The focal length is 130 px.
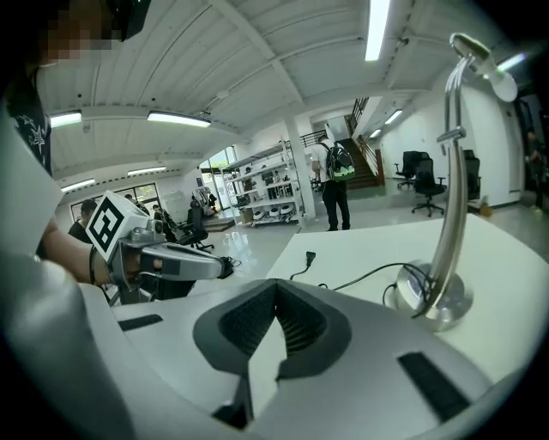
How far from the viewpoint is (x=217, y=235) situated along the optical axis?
3.339 metres

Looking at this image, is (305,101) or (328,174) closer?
(328,174)

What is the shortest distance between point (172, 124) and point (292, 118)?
2.553 meters

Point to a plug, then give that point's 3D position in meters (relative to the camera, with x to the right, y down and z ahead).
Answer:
(309, 254), at (0.085, 0.103, 0.336)

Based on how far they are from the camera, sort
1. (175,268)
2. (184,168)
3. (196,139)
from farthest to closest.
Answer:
1. (184,168)
2. (196,139)
3. (175,268)

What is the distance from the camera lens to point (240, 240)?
2.736 metres

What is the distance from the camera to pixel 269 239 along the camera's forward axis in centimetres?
247.6

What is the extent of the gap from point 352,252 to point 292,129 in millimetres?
3127

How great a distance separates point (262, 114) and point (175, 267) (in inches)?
140.99

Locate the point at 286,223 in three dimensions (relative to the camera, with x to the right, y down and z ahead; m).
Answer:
(0.202, 0.156, 3.103)

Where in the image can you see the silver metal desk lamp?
(450,198)

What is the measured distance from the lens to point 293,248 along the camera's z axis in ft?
1.388

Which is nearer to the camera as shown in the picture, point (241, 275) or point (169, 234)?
point (241, 275)

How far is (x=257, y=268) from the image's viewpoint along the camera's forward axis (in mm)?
1690

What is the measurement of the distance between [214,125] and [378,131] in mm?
5955

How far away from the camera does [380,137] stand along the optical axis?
4.000 m

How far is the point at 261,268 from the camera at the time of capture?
1682 millimetres

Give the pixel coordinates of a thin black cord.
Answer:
[370, 273]

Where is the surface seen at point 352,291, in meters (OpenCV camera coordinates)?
(0.142, 0.142, 0.204)

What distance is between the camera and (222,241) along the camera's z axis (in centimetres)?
289.9
